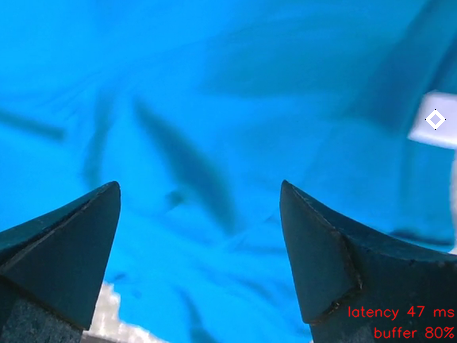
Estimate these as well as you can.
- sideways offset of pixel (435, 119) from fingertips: Right: 5 inches.
